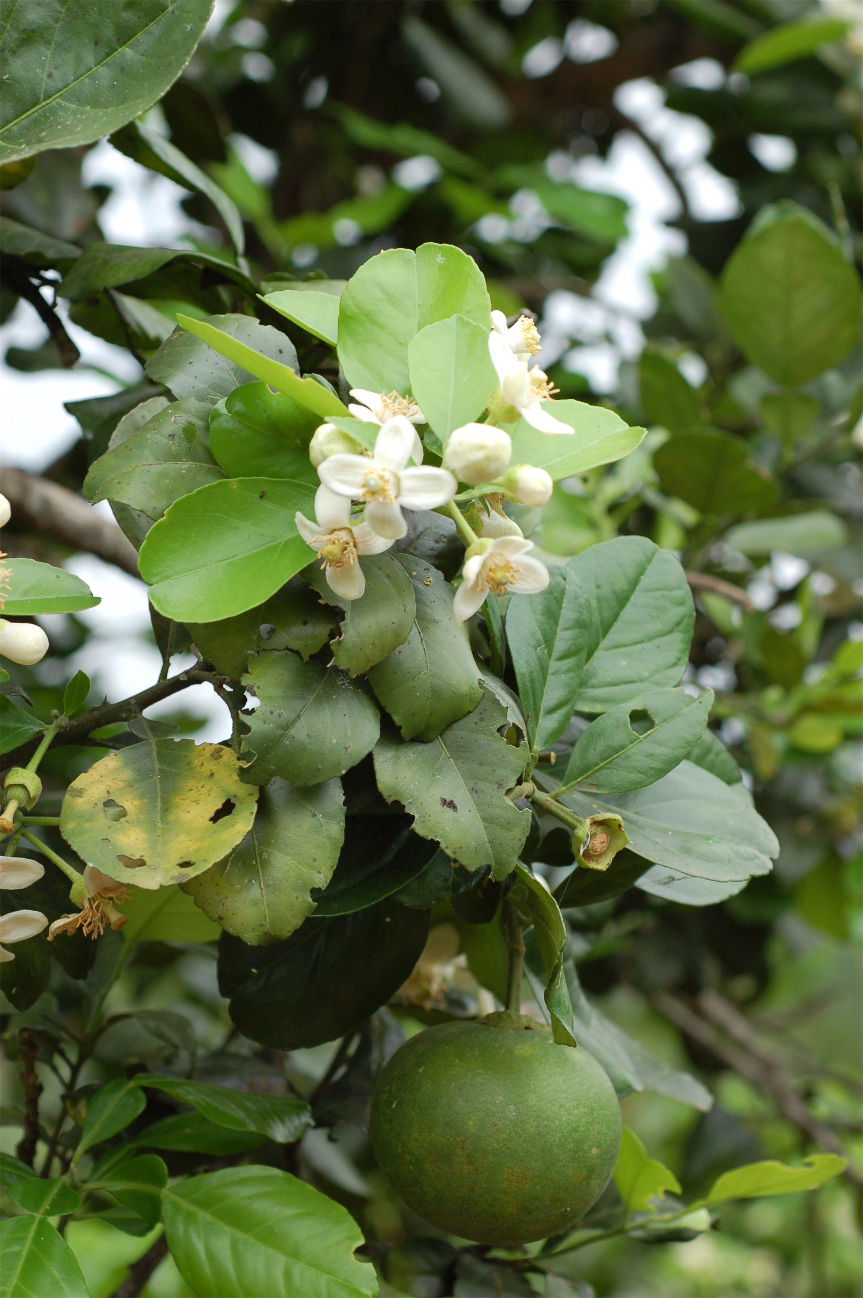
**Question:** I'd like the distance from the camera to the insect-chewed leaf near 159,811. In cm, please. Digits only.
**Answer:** 54.0

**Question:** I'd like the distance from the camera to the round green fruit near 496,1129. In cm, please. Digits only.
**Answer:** 57.1

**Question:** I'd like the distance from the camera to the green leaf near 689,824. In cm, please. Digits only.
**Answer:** 61.0

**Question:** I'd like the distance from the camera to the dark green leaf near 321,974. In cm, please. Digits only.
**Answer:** 66.5

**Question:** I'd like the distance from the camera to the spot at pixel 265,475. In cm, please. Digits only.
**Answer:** 55.6

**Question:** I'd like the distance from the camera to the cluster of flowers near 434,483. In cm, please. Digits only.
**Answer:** 51.5

